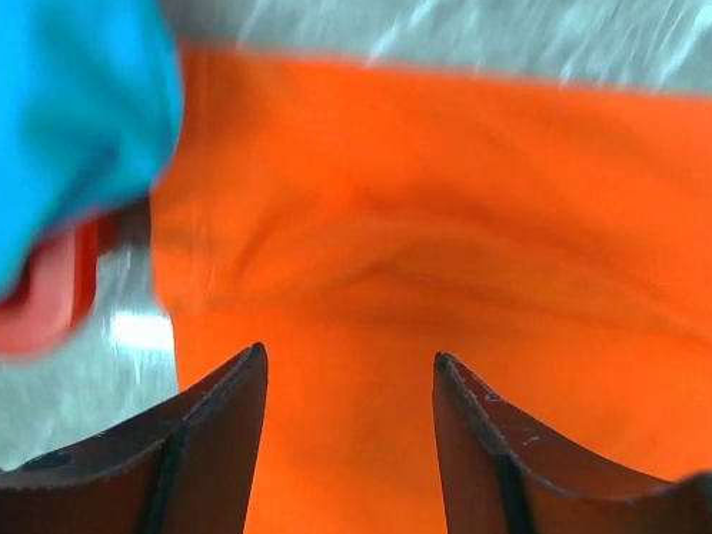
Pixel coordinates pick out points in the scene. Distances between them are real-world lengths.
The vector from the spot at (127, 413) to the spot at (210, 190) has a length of 0.105 m.
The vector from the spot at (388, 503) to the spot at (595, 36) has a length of 0.219 m.
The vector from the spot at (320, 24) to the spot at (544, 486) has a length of 0.203 m.
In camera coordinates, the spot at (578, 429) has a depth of 0.248 m.
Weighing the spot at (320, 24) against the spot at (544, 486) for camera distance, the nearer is the spot at (544, 486).
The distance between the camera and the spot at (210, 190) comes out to 0.219 m.
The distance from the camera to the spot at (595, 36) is 0.227 m.
